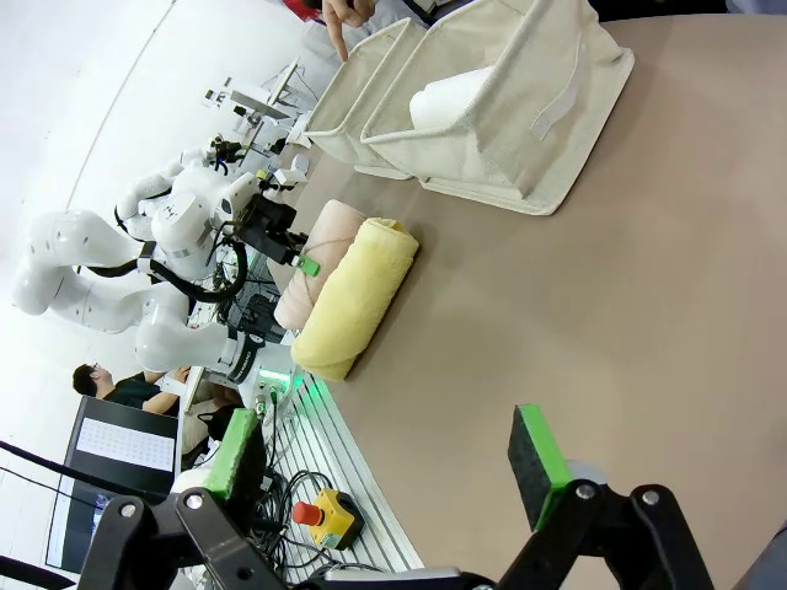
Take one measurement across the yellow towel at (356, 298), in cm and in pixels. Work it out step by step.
Physical size ≈ 8.4 cm
Edge pixels: (326, 281), (383, 313)
Size in the image = √((383 − 326)² + (313 − 281)²) = 65 px
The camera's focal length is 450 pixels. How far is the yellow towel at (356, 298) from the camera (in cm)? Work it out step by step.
Depth = focal length × physical size / size in the image = 450 × 8.4 / 65 = 58.2 cm
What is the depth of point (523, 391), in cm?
35.3
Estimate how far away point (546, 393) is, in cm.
33.4
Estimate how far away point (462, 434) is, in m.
0.388
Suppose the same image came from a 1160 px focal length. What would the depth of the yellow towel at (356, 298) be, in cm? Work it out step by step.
Depth = focal length × physical size / size in the image = 1160 × 8.4 / 65 = 149.9 cm
